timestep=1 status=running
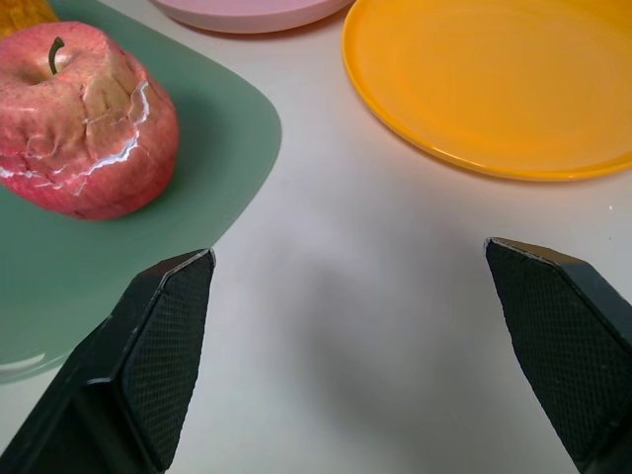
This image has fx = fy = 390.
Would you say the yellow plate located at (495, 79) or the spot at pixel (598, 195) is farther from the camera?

the yellow plate located at (495, 79)

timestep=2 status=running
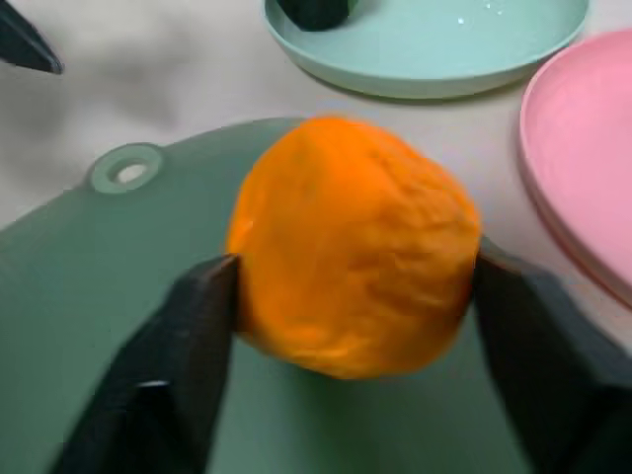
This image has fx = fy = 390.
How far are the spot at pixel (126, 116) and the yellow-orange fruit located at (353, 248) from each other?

19.2 cm

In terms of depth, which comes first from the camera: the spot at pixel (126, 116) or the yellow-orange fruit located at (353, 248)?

the yellow-orange fruit located at (353, 248)

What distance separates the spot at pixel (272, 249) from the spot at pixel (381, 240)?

2.5 cm

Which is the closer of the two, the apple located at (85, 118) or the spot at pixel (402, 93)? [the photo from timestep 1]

the apple located at (85, 118)

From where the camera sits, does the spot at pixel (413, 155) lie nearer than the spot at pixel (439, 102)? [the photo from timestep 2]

yes

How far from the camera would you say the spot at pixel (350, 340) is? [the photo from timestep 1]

16.1 cm

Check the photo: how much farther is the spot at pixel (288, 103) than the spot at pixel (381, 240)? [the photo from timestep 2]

13.9 cm

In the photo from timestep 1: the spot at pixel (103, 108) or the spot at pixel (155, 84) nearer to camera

the spot at pixel (103, 108)

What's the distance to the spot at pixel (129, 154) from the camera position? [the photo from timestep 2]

19.4 cm

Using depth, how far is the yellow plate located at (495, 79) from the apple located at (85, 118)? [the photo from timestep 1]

22.1 cm

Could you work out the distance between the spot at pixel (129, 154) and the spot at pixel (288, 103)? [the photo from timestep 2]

8.7 cm

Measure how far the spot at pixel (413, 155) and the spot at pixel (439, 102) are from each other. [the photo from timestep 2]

13.7 cm

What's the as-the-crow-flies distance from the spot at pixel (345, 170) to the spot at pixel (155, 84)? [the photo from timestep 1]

9.9 cm

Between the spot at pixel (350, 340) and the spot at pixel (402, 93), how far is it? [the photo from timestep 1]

14.8 cm

